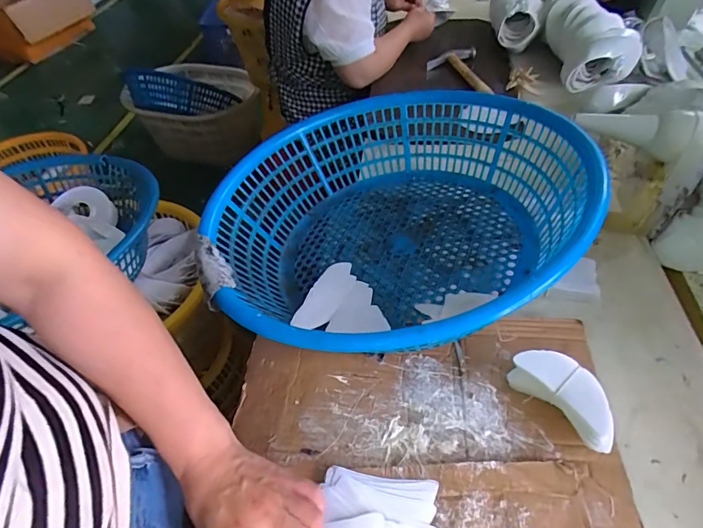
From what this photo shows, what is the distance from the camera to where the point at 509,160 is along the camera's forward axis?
0.665 meters

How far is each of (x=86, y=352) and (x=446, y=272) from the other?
424 millimetres

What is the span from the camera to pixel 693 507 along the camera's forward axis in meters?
0.416

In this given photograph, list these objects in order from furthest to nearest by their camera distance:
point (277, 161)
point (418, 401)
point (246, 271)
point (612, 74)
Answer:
point (612, 74) → point (277, 161) → point (246, 271) → point (418, 401)

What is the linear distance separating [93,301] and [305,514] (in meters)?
0.240

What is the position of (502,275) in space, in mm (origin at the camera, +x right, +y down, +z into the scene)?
(207, 15, 552)

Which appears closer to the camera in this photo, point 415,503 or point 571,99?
point 415,503

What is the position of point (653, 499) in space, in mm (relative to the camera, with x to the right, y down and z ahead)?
(325, 253, 425)

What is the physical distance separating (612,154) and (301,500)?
63.9 cm

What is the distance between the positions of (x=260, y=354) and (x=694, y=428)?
54.0 cm

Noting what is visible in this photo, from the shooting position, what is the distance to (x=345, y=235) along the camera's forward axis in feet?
2.274

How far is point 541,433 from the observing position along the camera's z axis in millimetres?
454

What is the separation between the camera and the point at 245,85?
2079 millimetres

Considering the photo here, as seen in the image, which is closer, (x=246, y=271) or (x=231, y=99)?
(x=246, y=271)

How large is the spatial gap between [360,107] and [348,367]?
0.468m

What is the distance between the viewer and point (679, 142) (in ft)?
1.798

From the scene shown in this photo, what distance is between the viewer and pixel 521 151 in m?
0.641

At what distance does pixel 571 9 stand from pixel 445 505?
1014 millimetres

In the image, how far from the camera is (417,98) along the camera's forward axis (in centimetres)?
72.8

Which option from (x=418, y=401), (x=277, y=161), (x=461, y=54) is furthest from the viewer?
(x=461, y=54)

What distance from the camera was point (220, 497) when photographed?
34.6 centimetres

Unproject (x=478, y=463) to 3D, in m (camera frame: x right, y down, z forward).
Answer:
(0.133, 0.209, 0.425)

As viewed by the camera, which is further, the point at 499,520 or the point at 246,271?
the point at 246,271
